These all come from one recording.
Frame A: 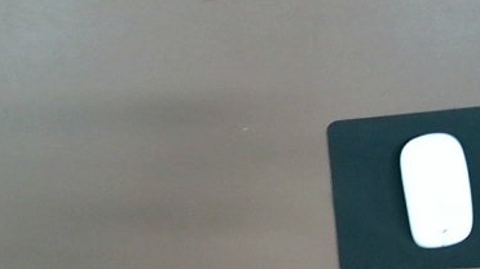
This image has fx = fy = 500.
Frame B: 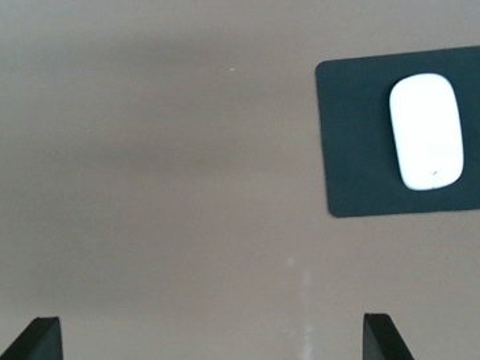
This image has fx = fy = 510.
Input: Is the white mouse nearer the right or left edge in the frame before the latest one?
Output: right
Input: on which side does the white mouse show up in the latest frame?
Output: right
